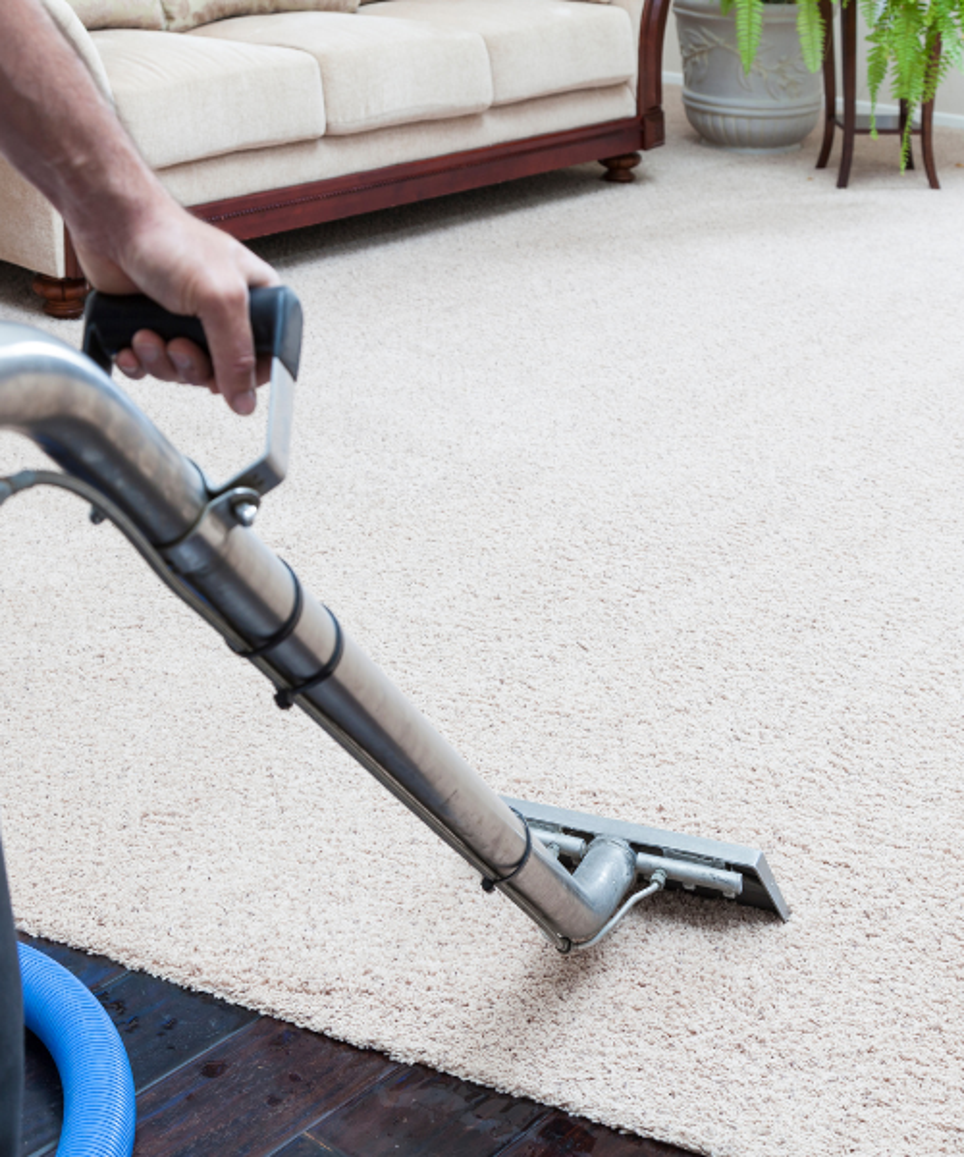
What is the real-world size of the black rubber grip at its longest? 0.13 m
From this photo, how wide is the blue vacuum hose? 0.06 m
